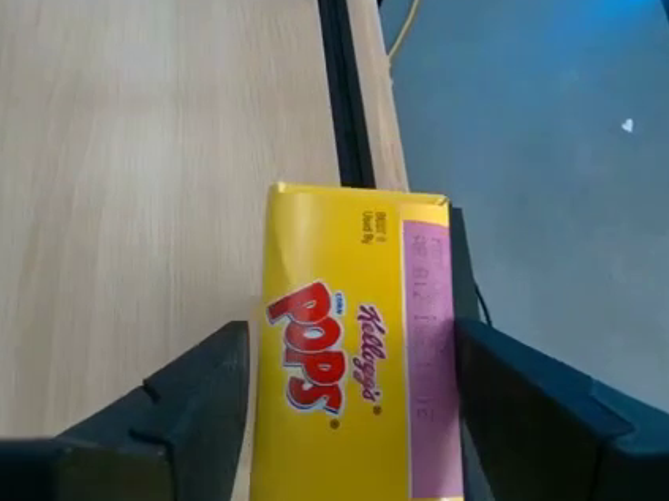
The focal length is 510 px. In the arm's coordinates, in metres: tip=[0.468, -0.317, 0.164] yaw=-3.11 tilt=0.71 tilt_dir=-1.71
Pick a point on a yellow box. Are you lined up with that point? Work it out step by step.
Yellow box: at (351, 369)
Where the gripper would land if lowered vertically: (357, 339)
Error right in the image ≈ -0.003 m
Error up in the image ≈ -0.008 m
Image right, in the arm's axes = (cos(yaw), sin(yaw)) = (cos(-3.11), sin(-3.11)) = (-1.000, -0.032)
Image up, in the arm's axes = (-sin(yaw), cos(yaw)) = (0.032, -1.000)
Move = error right · image right + error up · image up = -0.003 · (-1.000, -0.032) + (-0.008) · (0.032, -1.000) = (0.003, 0.008) m
Target = tip + move = (0.468, -0.317) + (0.003, 0.008) = (0.471, -0.309) m
Distance to move = √(0.003² + 0.008²) = 0.009 m
Lined up (within 0.02 m)? 0.009 < 0.02, so yes
